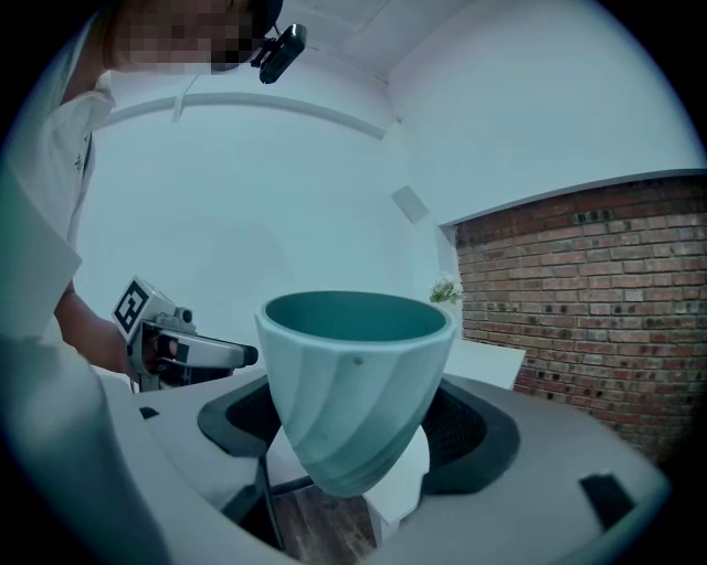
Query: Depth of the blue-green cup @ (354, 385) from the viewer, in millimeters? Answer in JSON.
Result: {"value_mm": 51}
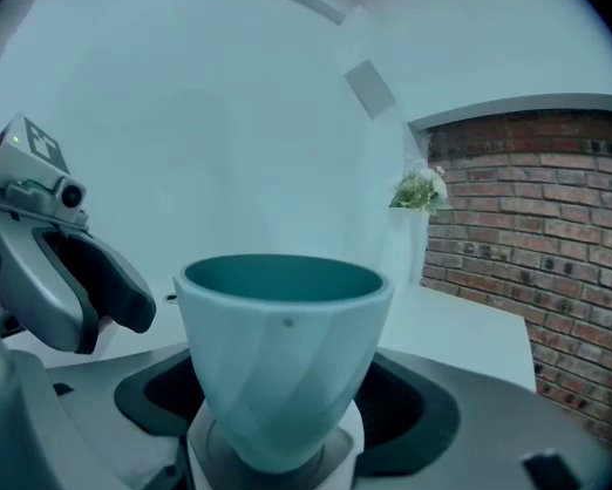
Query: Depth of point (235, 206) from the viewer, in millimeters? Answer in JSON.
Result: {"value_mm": 448}
